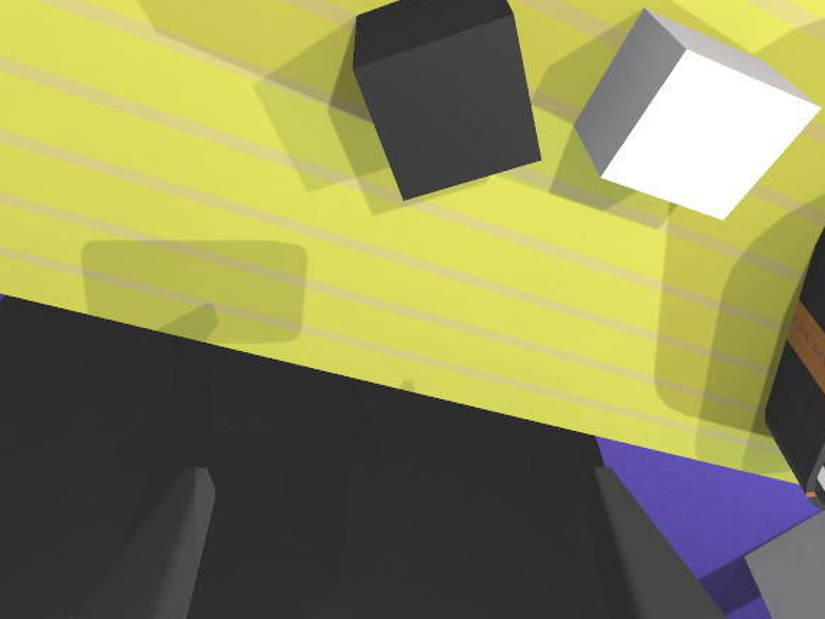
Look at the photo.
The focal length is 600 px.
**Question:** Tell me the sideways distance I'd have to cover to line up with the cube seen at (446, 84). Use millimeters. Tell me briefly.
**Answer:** Looks like 13 millimetres to the right.

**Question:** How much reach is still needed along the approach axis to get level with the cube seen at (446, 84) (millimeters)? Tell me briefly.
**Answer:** Approximately 92 millimetres.

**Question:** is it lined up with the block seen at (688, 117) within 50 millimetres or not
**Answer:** No

